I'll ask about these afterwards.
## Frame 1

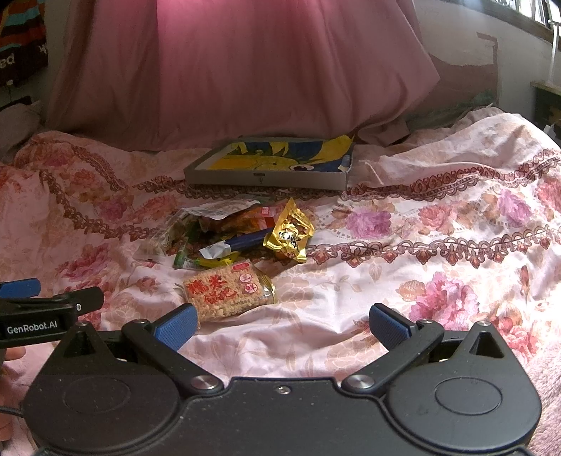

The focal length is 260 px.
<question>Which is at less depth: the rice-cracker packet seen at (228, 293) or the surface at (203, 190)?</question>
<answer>the rice-cracker packet seen at (228, 293)</answer>
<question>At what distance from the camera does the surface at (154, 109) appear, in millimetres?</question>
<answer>around 840 millimetres</answer>
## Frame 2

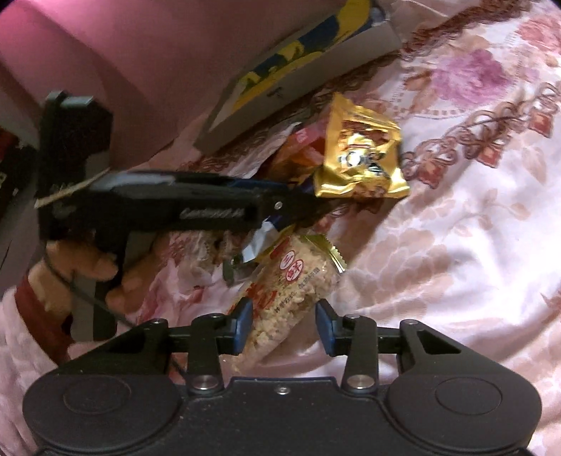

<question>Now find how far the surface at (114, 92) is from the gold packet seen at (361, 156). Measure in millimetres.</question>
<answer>around 915 millimetres</answer>
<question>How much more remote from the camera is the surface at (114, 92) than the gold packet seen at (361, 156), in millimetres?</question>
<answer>around 522 millimetres</answer>
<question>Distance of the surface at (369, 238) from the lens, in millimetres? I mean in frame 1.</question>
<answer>around 392 millimetres</answer>
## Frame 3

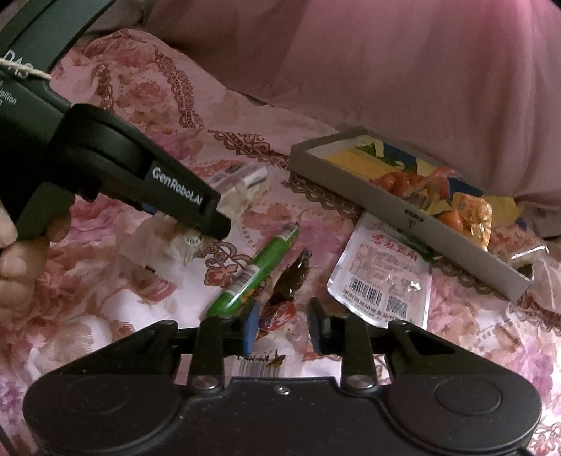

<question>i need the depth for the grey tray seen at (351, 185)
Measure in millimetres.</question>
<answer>around 312 millimetres</answer>
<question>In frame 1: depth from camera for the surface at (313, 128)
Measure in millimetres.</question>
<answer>around 736 millimetres</answer>
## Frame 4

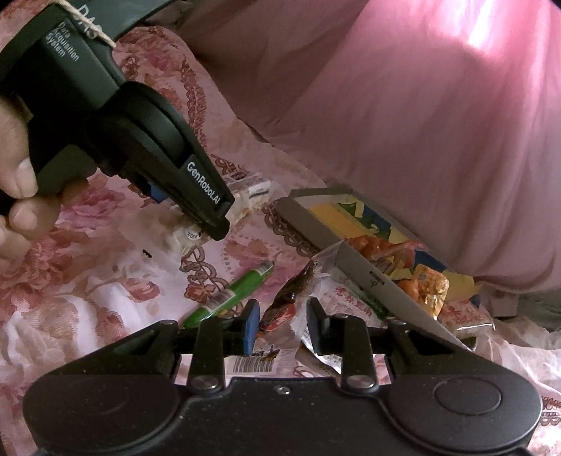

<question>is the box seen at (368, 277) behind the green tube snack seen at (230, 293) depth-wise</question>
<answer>yes</answer>
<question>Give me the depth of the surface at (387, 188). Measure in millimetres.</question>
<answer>around 630 millimetres</answer>
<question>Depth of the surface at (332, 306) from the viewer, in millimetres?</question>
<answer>around 286 millimetres</answer>
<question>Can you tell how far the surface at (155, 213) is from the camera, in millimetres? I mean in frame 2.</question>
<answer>around 127 millimetres</answer>
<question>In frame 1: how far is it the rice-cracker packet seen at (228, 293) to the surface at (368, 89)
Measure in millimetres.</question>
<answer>around 628 millimetres</answer>
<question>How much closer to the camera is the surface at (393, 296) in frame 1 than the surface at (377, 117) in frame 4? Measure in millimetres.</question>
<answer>332 millimetres</answer>
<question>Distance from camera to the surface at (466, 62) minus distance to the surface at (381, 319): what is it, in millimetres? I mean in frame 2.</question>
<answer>around 28 millimetres</answer>
